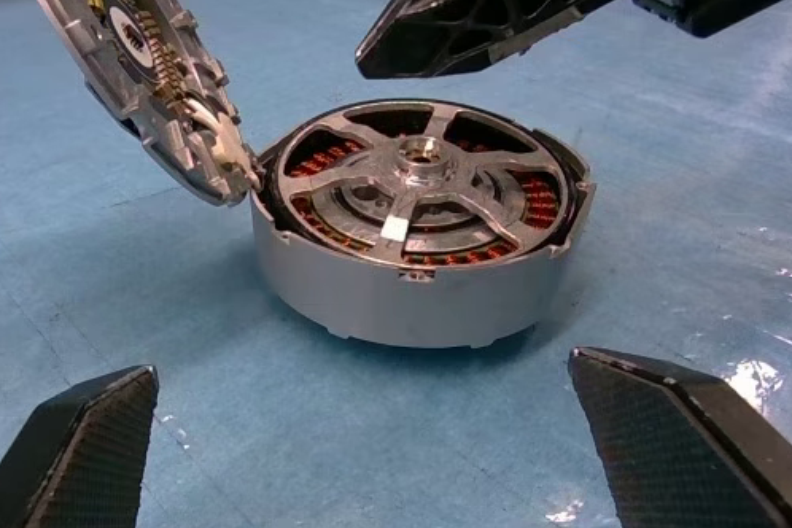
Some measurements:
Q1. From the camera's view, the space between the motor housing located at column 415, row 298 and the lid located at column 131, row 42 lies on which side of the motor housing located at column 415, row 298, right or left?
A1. Left.

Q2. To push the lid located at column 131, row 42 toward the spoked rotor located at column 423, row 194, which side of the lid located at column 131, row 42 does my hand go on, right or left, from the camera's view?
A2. Left.

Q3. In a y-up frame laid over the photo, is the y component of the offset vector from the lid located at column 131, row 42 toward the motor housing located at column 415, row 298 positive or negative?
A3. Negative.

